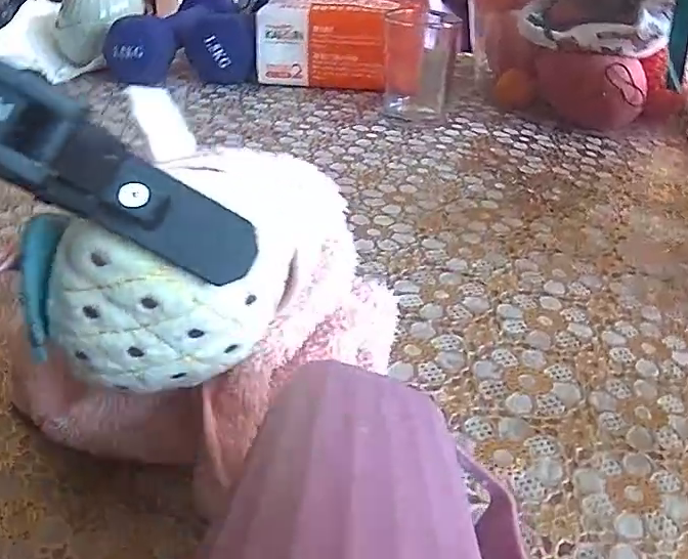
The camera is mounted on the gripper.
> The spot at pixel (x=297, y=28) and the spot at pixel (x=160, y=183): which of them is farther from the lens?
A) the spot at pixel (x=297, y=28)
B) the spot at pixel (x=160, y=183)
A)
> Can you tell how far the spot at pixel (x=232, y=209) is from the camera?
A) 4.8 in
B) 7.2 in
B)
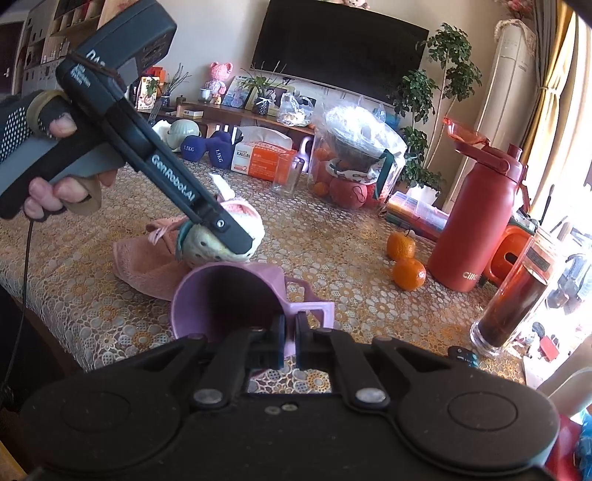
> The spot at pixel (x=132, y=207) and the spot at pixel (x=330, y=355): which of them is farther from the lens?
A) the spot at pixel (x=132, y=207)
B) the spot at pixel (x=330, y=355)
A)
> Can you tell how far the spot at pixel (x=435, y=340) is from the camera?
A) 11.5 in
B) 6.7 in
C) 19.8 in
A)
